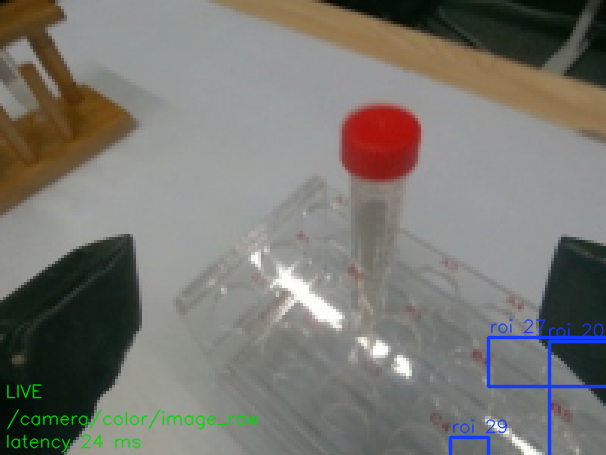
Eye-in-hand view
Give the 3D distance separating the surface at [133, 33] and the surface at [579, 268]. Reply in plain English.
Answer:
Approximately 17.7 inches.
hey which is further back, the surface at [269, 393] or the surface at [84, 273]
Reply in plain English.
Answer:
I think the surface at [269, 393].
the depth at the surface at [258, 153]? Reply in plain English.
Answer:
That's 11.5 inches.
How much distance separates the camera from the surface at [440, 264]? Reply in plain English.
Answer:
Somewhere near 5.8 inches.
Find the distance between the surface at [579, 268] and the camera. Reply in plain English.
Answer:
Roughly 3.0 inches.
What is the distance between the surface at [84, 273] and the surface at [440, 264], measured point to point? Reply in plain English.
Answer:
approx 4.6 inches
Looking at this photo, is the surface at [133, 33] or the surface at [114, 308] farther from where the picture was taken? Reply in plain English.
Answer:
The surface at [133, 33] sits farther back.
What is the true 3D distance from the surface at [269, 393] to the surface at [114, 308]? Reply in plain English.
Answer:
I'd say 5.2 inches.
